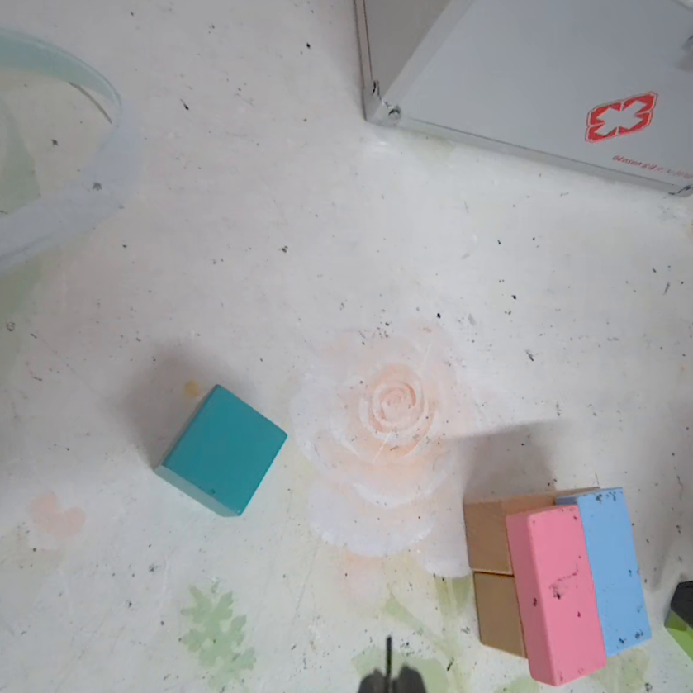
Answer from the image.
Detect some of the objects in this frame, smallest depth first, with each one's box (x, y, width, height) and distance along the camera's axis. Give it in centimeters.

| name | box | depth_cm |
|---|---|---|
| blue wooden block | [155, 386, 131, 130] | 18.2 |
| pink wooden block | [506, 506, 100, 180] | 21.8 |
| brown wooden block | [474, 572, 53, 85] | 23.7 |
| blue wooden block | [557, 488, 94, 169] | 23.8 |
| brown wooden block | [463, 487, 133, 89] | 24.4 |

